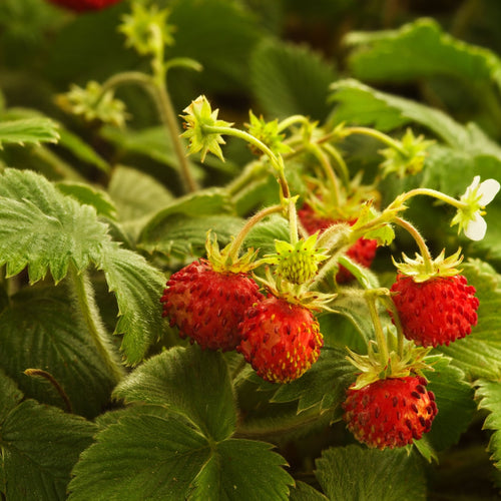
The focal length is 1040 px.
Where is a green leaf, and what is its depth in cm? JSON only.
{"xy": [186, 388], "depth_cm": 16.8}
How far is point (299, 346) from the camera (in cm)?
15.0
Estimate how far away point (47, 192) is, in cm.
17.5
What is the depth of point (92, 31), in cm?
31.5
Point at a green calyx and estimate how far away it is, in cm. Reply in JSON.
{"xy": [391, 365], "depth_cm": 15.6}
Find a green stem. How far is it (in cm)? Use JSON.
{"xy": [163, 113], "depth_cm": 24.4}
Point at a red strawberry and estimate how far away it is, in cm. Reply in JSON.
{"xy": [208, 304], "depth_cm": 15.7}
